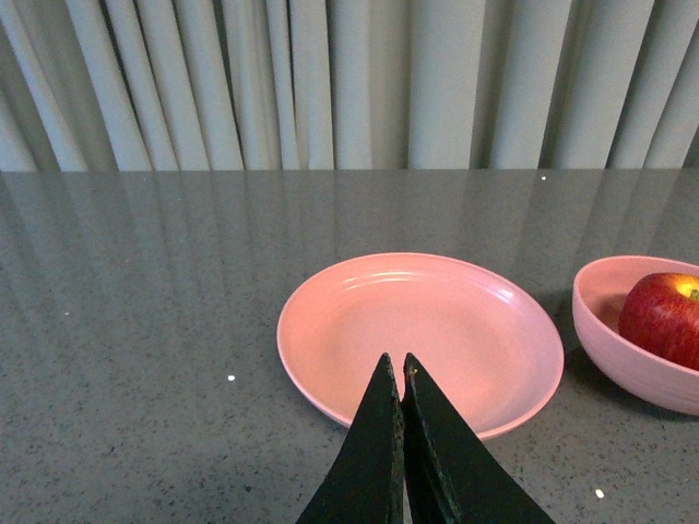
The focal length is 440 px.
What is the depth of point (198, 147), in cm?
65.6
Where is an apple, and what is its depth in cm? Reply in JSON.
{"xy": [659, 319], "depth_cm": 27.1}
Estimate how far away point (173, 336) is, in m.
0.342
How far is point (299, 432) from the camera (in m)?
0.264
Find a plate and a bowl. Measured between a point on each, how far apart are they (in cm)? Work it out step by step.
Plate: pixel (488, 344), depth ~ 32.2 cm
Bowl: pixel (659, 381), depth ~ 24.1 cm
Difference across the image ~ 7.0 cm
Depth difference = 32.2 - 24.1 = 8.1 cm
Total distance = sqrt(difference across the image**2 + depth difference**2) = sqrt(7.0**2 + 8.1**2) = 10.7 cm
